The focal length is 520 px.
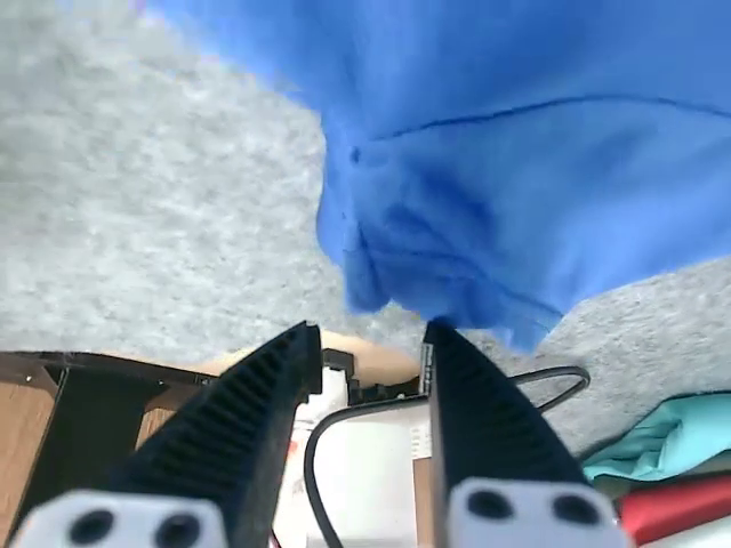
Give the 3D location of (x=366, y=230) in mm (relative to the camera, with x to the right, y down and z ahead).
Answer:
(2, -10, 142)

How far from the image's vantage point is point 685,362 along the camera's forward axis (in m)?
0.221

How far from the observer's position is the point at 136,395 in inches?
9.61

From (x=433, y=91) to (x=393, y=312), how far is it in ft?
0.311

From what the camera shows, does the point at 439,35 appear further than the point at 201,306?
No

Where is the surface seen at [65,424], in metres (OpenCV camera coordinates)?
(-0.122, 0.065, 0.216)

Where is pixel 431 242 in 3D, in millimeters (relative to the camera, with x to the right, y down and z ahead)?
(21, -7, 148)

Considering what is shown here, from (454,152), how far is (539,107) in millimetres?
21

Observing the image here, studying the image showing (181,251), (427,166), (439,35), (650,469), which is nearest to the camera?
(439,35)

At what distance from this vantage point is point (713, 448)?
0.247 m

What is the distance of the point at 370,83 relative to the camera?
111 millimetres

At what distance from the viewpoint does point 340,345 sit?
21.5cm

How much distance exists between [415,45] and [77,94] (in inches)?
3.01

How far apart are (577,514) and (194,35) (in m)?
0.109

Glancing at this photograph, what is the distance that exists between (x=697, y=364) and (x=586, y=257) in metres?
0.115

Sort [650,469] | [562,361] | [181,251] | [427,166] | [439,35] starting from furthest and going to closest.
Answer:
1. [650,469]
2. [562,361]
3. [181,251]
4. [427,166]
5. [439,35]

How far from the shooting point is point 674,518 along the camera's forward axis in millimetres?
271

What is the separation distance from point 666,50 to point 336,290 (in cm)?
11.5

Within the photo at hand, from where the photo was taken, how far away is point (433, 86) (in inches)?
4.41

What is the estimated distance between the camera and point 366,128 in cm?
11.9

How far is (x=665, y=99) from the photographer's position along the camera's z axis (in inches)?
4.68

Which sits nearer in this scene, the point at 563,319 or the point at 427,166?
the point at 427,166
